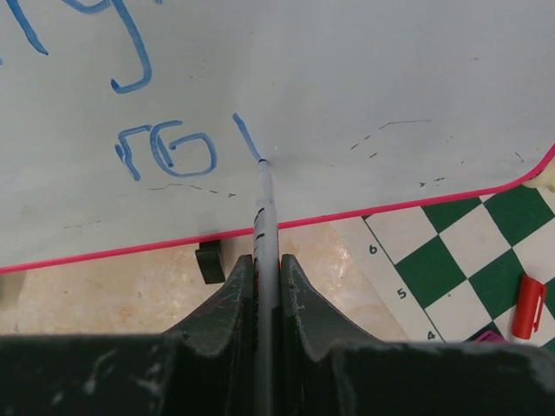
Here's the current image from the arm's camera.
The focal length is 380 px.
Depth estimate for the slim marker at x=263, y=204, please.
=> 16.0 cm
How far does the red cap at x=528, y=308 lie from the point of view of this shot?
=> 24.7 cm
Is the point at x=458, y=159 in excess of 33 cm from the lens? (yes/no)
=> No
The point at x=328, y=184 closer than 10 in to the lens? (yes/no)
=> Yes
